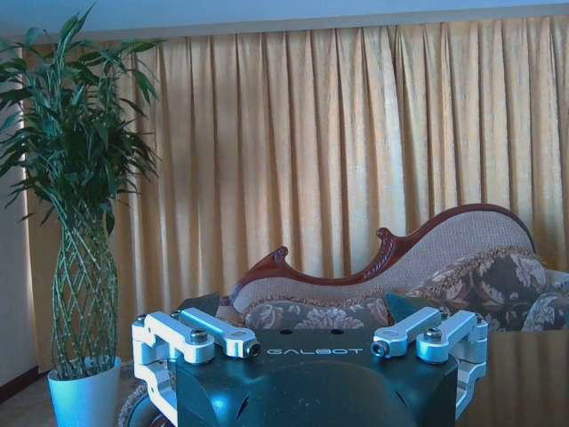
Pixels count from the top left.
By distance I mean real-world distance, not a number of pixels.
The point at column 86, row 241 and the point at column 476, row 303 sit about 192 cm from each other.
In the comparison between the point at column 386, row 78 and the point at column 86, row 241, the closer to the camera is the point at column 86, row 241.
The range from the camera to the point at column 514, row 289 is 157 cm.
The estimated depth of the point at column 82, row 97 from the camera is 166 cm.
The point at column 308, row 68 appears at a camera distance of 244 cm.
